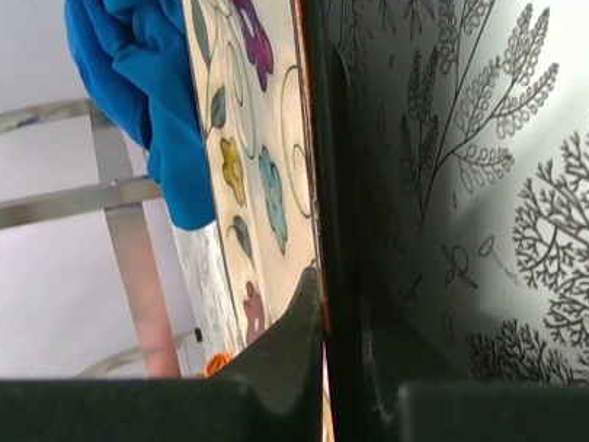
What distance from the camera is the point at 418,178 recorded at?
12.3cm

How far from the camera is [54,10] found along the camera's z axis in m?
0.626

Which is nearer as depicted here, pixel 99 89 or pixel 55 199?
pixel 99 89

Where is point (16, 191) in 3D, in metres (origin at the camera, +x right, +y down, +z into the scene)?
(-0.427, -0.047, 0.924)

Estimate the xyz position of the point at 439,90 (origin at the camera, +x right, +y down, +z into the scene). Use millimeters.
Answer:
(28, -25, 107)

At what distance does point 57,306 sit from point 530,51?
3.250 ft

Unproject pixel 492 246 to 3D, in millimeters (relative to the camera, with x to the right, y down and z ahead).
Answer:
(36, 5, 102)

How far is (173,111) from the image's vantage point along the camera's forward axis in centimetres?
34.3

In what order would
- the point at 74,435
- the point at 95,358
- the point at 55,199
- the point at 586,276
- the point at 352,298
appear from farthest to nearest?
the point at 95,358, the point at 55,199, the point at 352,298, the point at 586,276, the point at 74,435

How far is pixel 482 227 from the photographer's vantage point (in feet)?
0.340

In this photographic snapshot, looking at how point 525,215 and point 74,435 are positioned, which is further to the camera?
point 525,215

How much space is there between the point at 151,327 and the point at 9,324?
518 mm

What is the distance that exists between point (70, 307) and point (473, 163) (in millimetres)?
962

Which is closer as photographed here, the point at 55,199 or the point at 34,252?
the point at 55,199

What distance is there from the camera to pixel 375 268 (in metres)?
0.158

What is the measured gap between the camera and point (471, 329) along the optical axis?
0.379ft

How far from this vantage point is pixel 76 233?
102.3 cm

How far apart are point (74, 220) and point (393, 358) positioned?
102.3cm

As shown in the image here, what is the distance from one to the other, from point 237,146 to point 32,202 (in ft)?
0.949

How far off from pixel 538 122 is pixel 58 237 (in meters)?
1.030

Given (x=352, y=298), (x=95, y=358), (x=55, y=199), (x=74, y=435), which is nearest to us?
(x=74, y=435)

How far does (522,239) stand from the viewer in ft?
0.305

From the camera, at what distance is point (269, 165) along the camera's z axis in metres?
0.185
